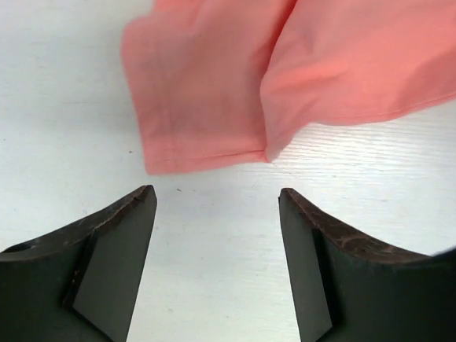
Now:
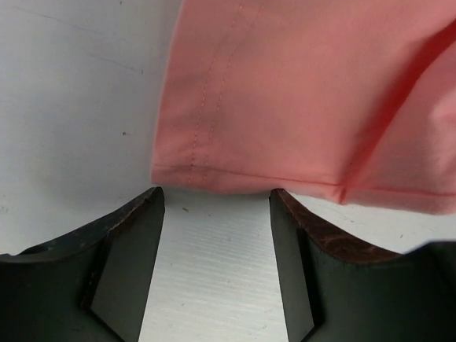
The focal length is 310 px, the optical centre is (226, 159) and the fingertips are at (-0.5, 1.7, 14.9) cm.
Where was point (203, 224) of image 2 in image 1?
[193, 198]
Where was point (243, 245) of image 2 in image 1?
[226, 208]
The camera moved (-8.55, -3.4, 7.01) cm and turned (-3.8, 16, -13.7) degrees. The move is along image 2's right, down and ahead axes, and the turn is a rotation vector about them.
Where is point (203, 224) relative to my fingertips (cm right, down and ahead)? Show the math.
Match in image 1: (193, 198)
Lens distortion: small
Without the rotation = (193, 198) rotated by (3.8, -16, 13.7) degrees = (95, 159)
Shift in x = 95 − 203 = -108 px
Pixels from centre = 95 − 226 = -131 px
Depth = (focal length × move right − pixels from centre × move ahead) ÷ shift = (310 × (-8.55) − (-131) × 7.01) ÷ (-108) = (-2650.5 − (-918.31)) ÷ (-108) = -1732.19 ÷ (-108) = 16.0 cm
Right of the camera = (x − centre x) × depth ÷ focal length = (203 − 226) × 16.0 ÷ 310 = -1.2 cm
Down from the camera = (y − centre y) × depth ÷ focal length = (224 − 159) × 16.0 ÷ 310 = 3.4 cm
From the fingertips = (right, down, depth) − fingertips = (-1.2, 3.4, 16.0) − (-0.5, 1.7, 14.9) = (-0.7, 1.7, 1.1) cm
Is that point where the fingertips would close? no
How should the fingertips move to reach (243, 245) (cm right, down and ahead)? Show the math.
Match in image 1: (226, 208)
Lens distortion: small
Without the rotation = (226, 208) rotated by (3.8, -16, 13.7) degrees = (128, 177)
Shift in x = 128 − 243 = -115 px
Pixels from centre = 128 − 226 = -98 px
Depth = (focal length × move right − pixels from centre × move ahead) ÷ shift = (310 × (-8.55) − (-98) × 7.01) ÷ (-115) = (-2650.5 − (-686.98)) ÷ (-115) = -1963.52 ÷ (-115) = 17.1 cm
Right of the camera = (x − centre x) × depth ÷ focal length = (243 − 226) × 17.1 ÷ 310 = 0.9 cm
Down from the camera = (y − centre y) × depth ÷ focal length = (245 − 159) × 17.1 ÷ 310 = 4.7 cm
From the fingertips = (right, down, depth) − fingertips = (0.9, 4.7, 17.1) − (-0.5, 1.7, 14.9) = (1.4, 3.0, 2.2) cm
Is that point where the fingertips would close? no
